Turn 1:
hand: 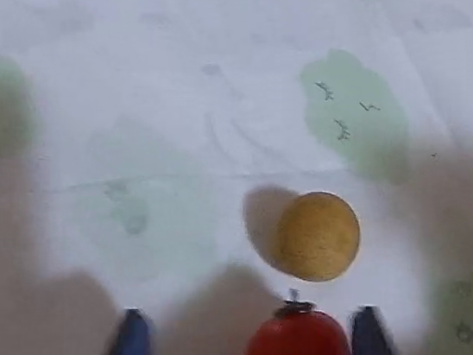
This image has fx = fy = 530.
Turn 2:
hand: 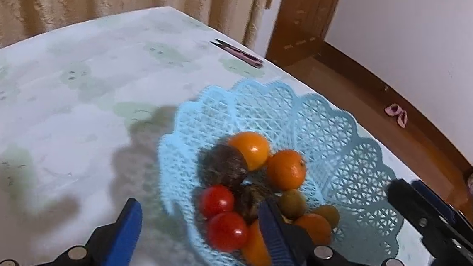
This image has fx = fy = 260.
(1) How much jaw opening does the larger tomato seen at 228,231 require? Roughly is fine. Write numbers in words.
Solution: Twenty-eight millimetres.
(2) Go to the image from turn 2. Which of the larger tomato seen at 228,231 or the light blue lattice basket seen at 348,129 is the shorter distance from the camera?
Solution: The larger tomato.
